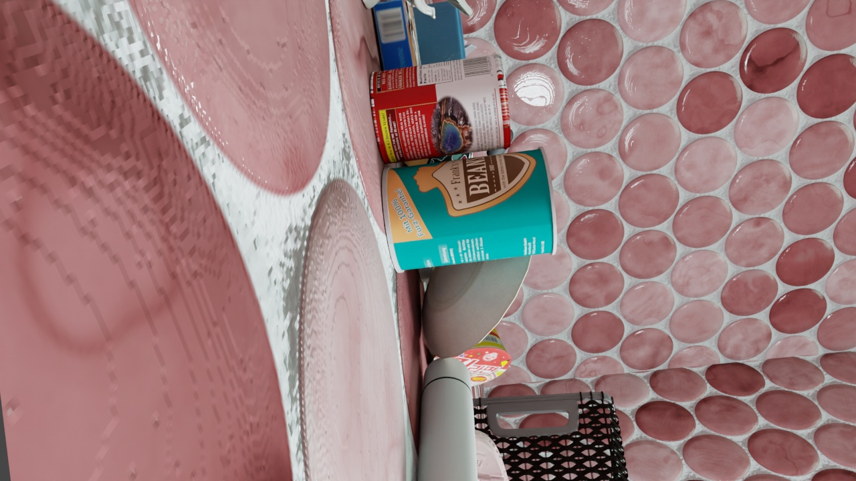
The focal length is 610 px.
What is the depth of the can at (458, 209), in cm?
56.6
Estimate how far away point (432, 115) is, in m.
0.52
